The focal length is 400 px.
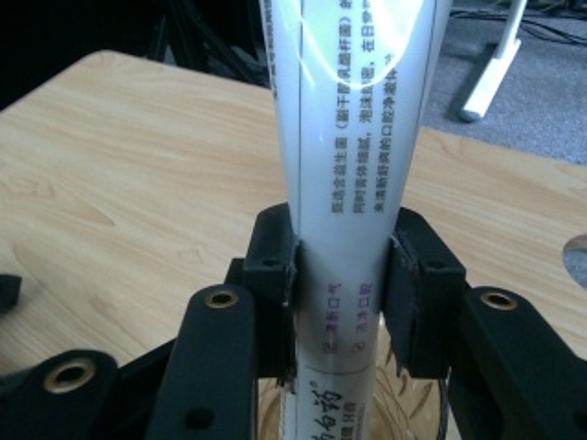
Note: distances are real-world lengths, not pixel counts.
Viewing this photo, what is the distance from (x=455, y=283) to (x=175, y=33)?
1.482m

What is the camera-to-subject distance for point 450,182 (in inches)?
11.59

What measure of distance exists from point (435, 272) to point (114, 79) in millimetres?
460

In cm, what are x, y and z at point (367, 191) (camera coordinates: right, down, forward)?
(1.5, -0.6, 8.0)

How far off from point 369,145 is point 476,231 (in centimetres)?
21.9

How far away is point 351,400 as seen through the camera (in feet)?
0.318

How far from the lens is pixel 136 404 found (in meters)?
0.062

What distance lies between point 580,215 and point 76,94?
47.7 cm

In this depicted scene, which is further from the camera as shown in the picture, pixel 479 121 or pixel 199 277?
pixel 479 121

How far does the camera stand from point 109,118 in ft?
1.293

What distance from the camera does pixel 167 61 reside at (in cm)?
147.7

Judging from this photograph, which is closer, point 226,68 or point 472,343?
point 472,343

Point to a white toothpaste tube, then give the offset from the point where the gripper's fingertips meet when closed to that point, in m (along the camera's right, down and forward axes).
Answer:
[349, 156], offset (0.001, -0.019, -0.035)

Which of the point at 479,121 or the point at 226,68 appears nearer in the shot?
the point at 479,121

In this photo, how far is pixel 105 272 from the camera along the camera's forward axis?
0.912 ft

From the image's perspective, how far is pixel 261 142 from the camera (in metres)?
0.347

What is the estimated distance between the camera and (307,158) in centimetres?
7.9

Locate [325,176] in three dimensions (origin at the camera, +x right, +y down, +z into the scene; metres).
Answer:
(0.006, -0.009, 0.079)
